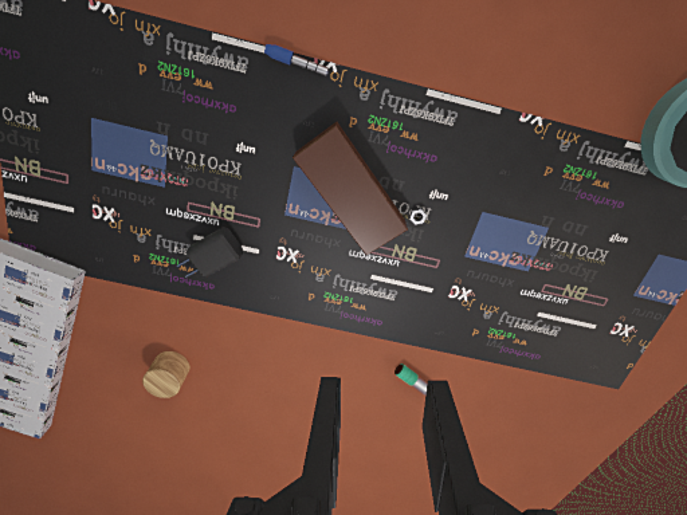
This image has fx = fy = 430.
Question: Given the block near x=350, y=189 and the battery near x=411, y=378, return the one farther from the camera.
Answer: battery

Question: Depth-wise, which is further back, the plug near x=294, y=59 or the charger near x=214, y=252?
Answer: charger

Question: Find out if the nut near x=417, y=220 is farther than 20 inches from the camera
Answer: no

